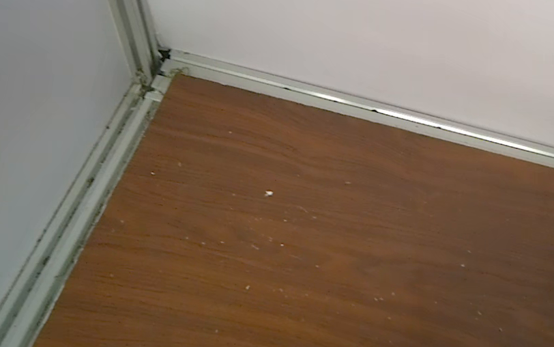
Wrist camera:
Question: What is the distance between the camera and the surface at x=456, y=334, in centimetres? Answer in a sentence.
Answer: The distance between the lens and the surface at x=456, y=334 is 47.2 cm.

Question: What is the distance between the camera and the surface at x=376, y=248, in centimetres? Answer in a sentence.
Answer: The distance between the lens and the surface at x=376, y=248 is 52.2 cm.

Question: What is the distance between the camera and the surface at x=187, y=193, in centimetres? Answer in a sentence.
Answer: The distance between the lens and the surface at x=187, y=193 is 55.7 cm.

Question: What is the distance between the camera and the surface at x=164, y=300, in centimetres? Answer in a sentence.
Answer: The distance between the lens and the surface at x=164, y=300 is 49.7 cm.

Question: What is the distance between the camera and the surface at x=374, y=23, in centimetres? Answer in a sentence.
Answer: The distance between the lens and the surface at x=374, y=23 is 54.6 cm.

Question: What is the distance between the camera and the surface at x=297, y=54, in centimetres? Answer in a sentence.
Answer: The distance between the lens and the surface at x=297, y=54 is 62.4 cm.

